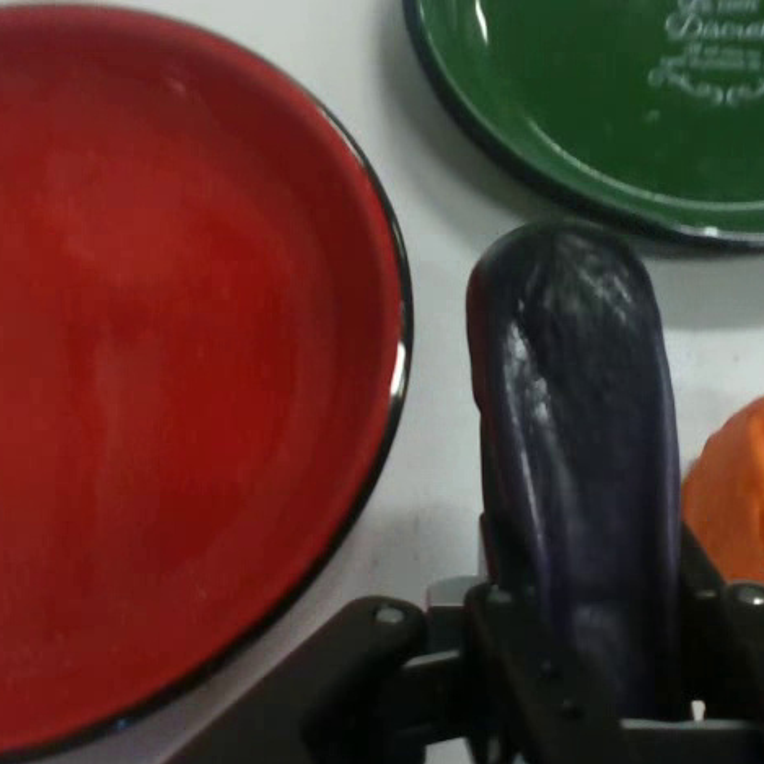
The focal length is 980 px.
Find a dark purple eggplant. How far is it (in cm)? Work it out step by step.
Pixel: (574, 395)
Endpoints: (484, 481), (679, 464)
Apparent size = √((679 − 484)² + (481 − 464)²) = 196 px
True size ≈ 3.2 cm
Distance from the camera = focal length × true size ÷ apparent size = 980 × 3.2 ÷ 196 = 16.0 cm
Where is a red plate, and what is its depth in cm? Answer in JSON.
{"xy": [153, 281], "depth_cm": 32.2}
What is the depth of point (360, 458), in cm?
26.4
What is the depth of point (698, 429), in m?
0.304
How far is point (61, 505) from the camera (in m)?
0.291
